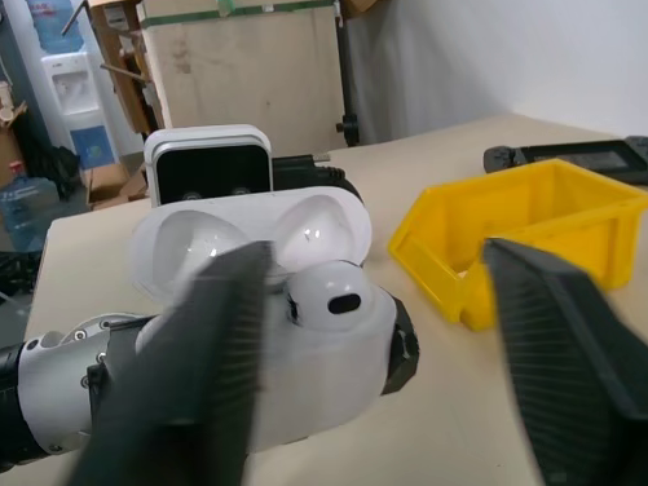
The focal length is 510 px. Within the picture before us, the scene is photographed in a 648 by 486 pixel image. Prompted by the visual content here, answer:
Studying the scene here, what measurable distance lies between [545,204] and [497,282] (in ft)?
1.39

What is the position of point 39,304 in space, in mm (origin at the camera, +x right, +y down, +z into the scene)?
(-297, 64, 548)

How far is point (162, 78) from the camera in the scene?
1.01 metres

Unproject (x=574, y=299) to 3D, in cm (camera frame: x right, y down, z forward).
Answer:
(3.6, 0.8, 7.1)

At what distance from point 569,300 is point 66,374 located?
229mm

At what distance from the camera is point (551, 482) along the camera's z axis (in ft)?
0.24

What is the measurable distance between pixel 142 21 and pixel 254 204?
97.1 cm

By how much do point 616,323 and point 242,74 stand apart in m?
1.08

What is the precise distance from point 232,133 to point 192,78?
0.92m

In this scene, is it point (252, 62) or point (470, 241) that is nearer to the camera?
point (470, 241)

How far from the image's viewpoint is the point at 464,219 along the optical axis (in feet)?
1.50

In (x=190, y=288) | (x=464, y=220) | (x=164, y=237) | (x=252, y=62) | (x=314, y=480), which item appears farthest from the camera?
(x=252, y=62)

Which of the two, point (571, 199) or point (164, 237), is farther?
point (571, 199)

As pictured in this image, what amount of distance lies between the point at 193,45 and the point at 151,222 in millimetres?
931

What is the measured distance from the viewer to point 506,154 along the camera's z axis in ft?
2.05

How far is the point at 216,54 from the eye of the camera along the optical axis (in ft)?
3.36

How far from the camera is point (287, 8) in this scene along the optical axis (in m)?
1.04

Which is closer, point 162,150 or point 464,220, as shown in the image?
point 162,150

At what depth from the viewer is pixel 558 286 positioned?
0.07 m

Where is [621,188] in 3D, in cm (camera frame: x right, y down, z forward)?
(23.8, -4.4, 39.1)

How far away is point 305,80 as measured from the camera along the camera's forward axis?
43.86 inches

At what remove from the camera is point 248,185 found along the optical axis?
0.18 meters

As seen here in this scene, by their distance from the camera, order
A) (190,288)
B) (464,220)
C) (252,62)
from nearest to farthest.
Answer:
1. (190,288)
2. (464,220)
3. (252,62)
